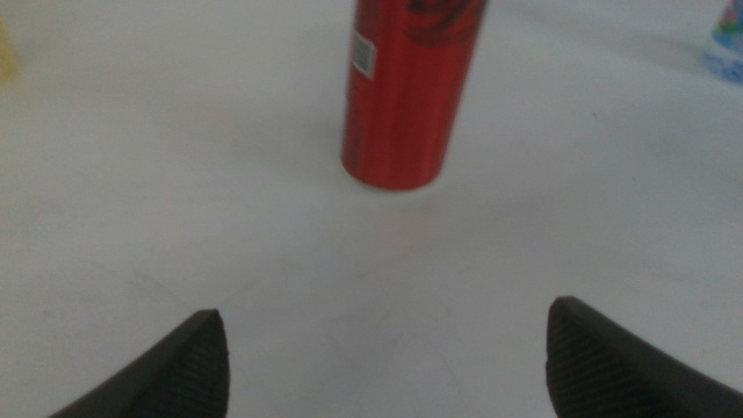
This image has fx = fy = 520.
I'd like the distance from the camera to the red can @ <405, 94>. About 23.3cm.
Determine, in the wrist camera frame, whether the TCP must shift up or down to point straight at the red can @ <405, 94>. Up.
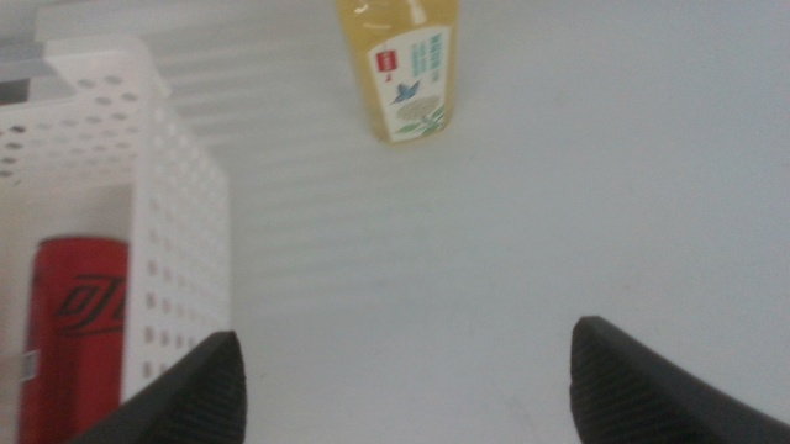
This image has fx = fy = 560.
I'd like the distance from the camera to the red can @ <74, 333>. About 29.4cm.
